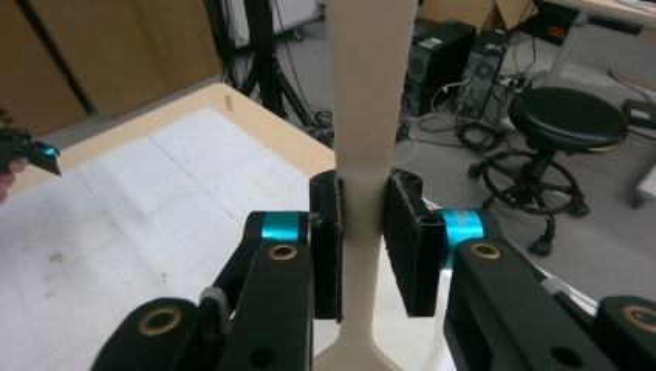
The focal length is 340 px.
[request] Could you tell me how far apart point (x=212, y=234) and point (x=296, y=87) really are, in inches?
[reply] 65.8 in
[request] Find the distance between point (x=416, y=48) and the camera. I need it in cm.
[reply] 150.8 cm
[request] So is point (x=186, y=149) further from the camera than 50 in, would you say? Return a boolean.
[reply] false
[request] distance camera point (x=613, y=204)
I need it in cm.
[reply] 132.5 cm
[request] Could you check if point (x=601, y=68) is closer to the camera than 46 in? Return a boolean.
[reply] false
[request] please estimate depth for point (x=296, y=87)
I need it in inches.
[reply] 78.9 in
